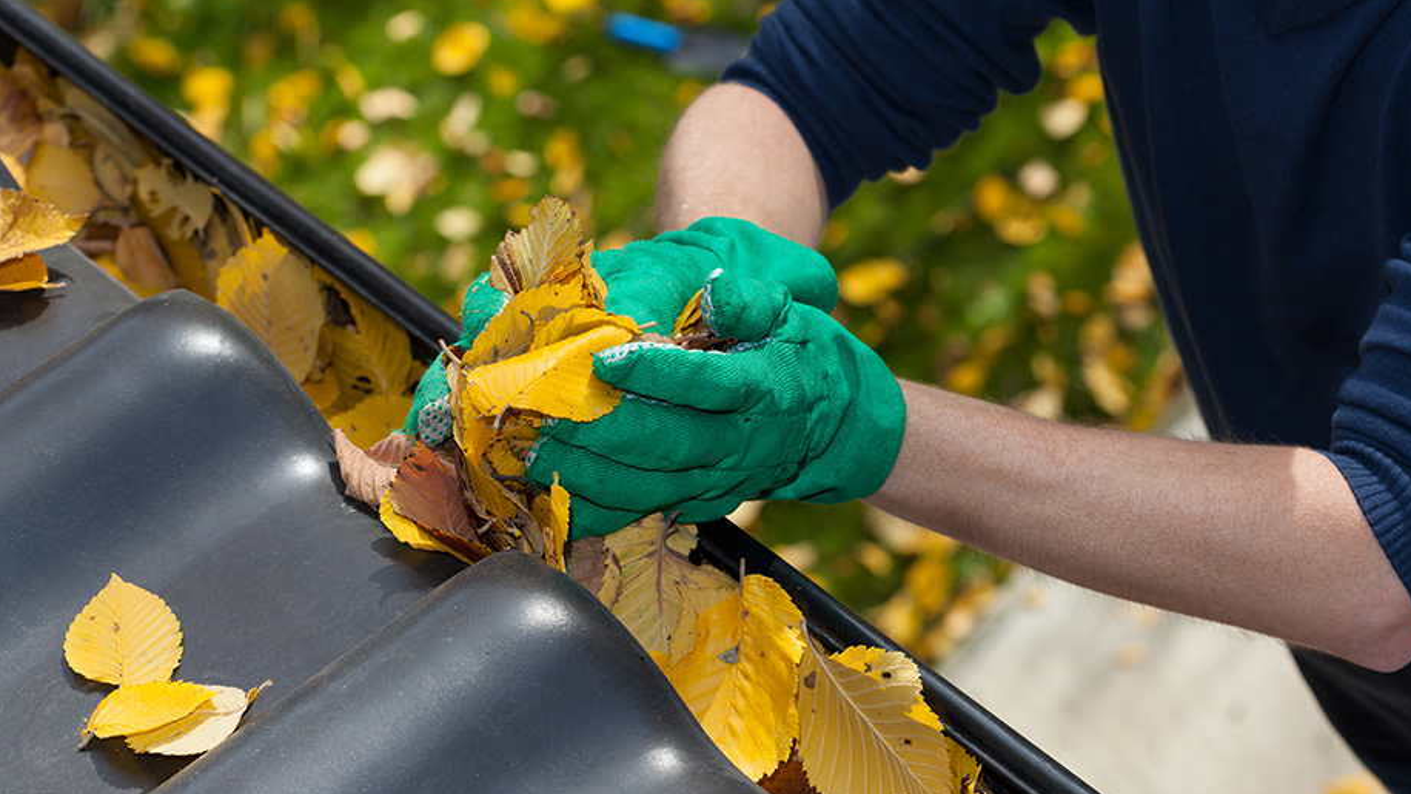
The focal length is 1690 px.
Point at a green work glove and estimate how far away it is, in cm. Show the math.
Location: (646, 293)
Opposite edges: (418, 384), (797, 242)
Size in pixels = sqrt((797 - 418)**2 + (384 - 242)**2) = 405 px
Real size ~ 16.1 cm
Distance from the camera = focal length * real size / size in pixels = 1690 * 16.1 / 405 = 67.2 cm
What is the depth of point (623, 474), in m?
0.62
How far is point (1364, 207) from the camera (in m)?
0.78
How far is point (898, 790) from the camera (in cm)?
58.2
